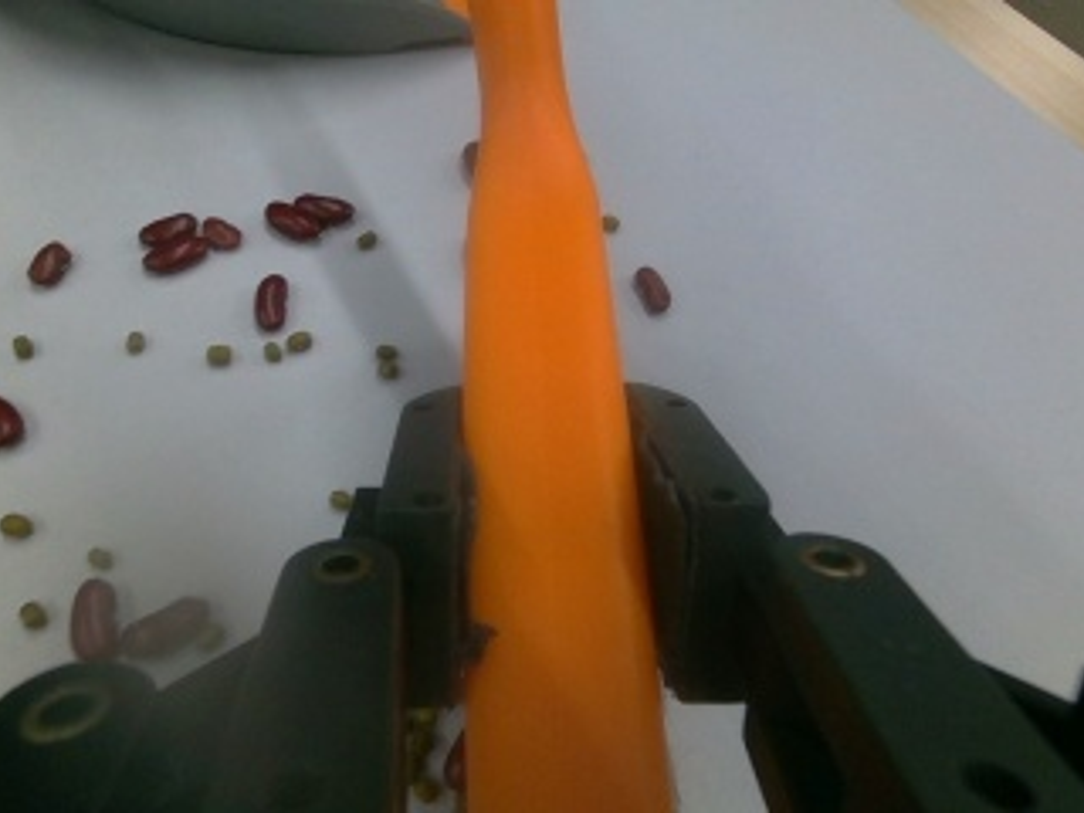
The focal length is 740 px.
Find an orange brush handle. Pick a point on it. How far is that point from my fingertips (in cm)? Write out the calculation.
Where the fingertips would meet: at (538, 448), depth ≈ 11.2 cm
Orange brush handle: at (543, 421), depth ≈ 8.6 cm
Ahead = object depth - fingertip depth = 8.6 - 11.2 = -2.6 cm
Right of the fingertips ≈ -0.1 cm
Down from the fingertips ≈ -0.5 cm
Straight-line distance = √(ahead² + right² + down²) = √((-2.6)² + (-0.1)² + (-0.5)²) = 2.6 cm
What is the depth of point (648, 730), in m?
0.074
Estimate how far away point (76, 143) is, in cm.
20.5
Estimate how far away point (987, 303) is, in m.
0.208
